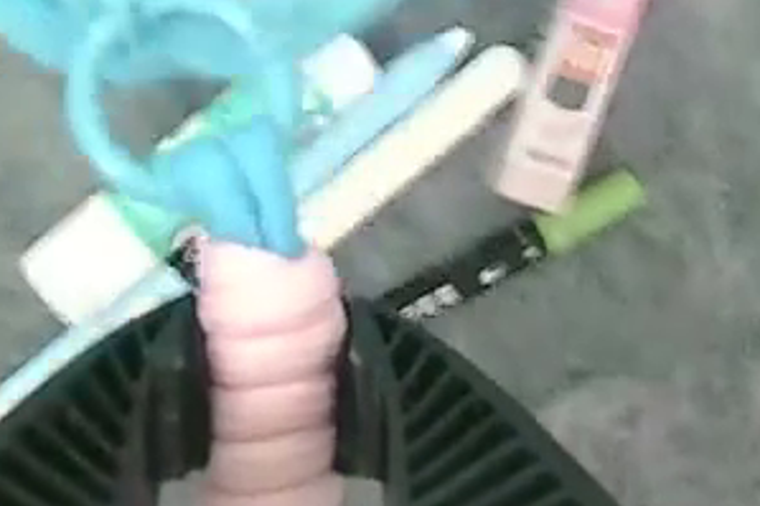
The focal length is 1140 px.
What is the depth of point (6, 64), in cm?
24.2
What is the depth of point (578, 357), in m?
0.272
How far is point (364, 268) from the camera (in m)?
0.261
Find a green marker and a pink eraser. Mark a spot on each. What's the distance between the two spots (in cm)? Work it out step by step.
Green marker: at (540, 237), depth: about 26.4 cm
Pink eraser: at (590, 34), depth: about 25.2 cm
Gap across the image: about 4.7 cm
Depth gap = 26.4 - 25.2 = 1.2 cm
Straight-line distance = sqrt(gap across the image^2 + depth gap^2) = sqrt(4.7^2 + 1.2^2) = 4.9 cm
